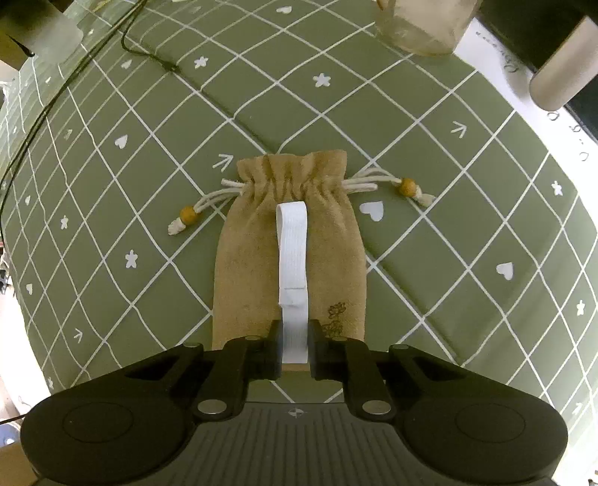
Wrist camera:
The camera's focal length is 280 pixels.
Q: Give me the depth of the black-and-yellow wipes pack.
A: Can't see any black-and-yellow wipes pack
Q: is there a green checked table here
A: Yes
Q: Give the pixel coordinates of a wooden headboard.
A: Not in frame
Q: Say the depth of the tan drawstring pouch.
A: Approximately 16.6cm
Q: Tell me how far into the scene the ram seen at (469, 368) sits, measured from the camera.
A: No ram visible
